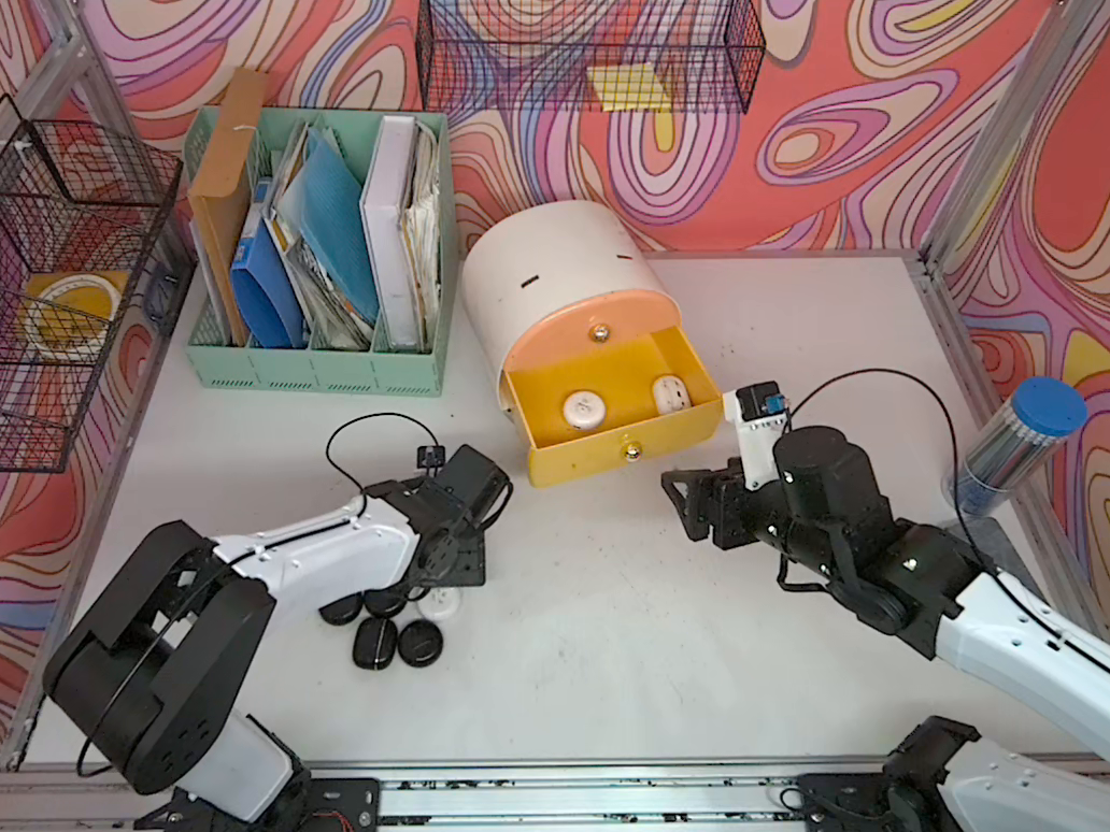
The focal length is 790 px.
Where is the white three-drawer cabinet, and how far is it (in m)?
(522, 263), 0.926 m
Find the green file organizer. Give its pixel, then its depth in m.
(427, 372), 1.017 m
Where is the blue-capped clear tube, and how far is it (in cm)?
(1038, 414), 81.1 cm
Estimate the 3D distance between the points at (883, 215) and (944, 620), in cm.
82.7
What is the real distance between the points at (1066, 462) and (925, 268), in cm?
38.0
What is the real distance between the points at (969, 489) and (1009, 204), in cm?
42.4
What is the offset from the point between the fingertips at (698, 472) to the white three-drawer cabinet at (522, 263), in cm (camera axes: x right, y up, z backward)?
-18.1, 22.4, -11.7
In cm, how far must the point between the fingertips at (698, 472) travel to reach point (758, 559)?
12.3
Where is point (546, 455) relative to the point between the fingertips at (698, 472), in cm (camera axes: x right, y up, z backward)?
-15.6, 1.7, -0.2
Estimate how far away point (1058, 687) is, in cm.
48.7
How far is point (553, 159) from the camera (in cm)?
113.8
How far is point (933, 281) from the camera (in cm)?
124.9
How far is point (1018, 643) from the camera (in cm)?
50.8
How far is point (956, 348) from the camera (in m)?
1.146
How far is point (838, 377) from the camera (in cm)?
69.2
